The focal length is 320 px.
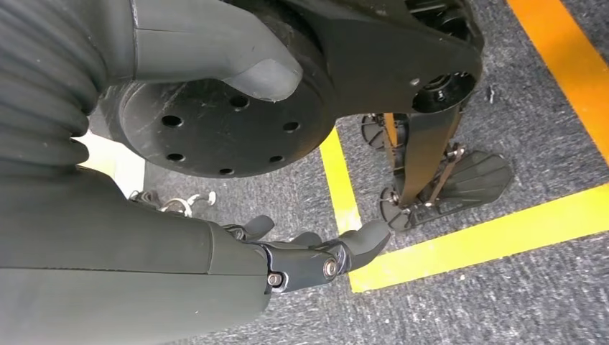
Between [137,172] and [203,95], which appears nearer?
[203,95]

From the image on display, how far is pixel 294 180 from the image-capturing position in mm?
963

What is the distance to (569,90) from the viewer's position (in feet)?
1.925

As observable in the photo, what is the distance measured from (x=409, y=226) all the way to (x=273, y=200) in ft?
1.430

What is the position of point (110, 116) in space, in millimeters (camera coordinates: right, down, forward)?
(-96, -27, 158)

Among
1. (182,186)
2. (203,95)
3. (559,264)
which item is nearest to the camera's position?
(203,95)

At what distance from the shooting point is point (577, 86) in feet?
1.908

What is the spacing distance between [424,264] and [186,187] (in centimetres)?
96.1

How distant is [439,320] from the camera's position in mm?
644

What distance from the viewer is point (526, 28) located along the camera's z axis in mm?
656

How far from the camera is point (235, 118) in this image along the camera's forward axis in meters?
0.162

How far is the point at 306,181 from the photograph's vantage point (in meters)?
0.934

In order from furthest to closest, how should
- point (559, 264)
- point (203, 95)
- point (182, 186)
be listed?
point (182, 186) > point (559, 264) > point (203, 95)

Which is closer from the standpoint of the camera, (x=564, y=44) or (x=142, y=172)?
(x=564, y=44)

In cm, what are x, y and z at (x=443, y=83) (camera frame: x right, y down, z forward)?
(12.5, -7.9, 28.7)

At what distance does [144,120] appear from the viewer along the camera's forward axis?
152 mm

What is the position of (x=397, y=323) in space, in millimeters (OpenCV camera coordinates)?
(203, 330, 695)

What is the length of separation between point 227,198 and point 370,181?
0.549 m

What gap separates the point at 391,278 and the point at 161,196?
106.1 cm

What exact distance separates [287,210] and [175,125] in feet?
2.643

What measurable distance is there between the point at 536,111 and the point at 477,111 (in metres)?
0.105

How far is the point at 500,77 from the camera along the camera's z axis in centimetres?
66.5

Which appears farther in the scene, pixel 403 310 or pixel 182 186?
pixel 182 186
